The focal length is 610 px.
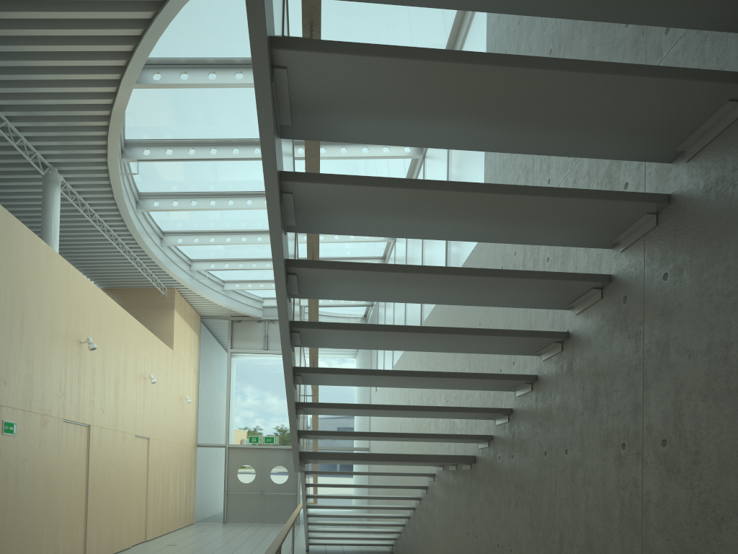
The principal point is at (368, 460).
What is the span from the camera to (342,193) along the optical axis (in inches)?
92.9

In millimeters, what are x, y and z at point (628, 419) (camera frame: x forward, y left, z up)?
(2672, -1134, 179)

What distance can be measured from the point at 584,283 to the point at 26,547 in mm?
6748

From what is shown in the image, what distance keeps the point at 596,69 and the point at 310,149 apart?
169 centimetres

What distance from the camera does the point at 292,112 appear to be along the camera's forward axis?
6.90 ft

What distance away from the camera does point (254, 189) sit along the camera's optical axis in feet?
32.8

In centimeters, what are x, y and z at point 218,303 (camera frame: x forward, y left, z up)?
(1510, 372, 387)

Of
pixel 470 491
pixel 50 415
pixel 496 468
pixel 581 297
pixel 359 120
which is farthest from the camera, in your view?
pixel 50 415

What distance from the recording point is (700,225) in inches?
86.2

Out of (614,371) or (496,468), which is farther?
(496,468)

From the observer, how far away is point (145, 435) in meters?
11.7

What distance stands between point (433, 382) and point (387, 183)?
1.79m

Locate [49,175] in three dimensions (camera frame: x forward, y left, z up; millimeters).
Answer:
(7851, 4098, 3648)

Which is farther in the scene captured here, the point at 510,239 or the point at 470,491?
the point at 470,491

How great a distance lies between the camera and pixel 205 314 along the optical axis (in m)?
16.6

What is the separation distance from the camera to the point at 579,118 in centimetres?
211

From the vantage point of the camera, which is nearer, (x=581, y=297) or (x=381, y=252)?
(x=581, y=297)

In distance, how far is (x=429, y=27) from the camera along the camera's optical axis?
636 centimetres

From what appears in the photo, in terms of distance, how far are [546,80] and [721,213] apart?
750mm

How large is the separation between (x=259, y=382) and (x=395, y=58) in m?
15.4

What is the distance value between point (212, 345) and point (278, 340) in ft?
5.94

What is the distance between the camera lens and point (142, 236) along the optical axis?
413 inches

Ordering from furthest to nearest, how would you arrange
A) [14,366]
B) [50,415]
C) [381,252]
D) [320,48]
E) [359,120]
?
1. [381,252]
2. [50,415]
3. [14,366]
4. [359,120]
5. [320,48]
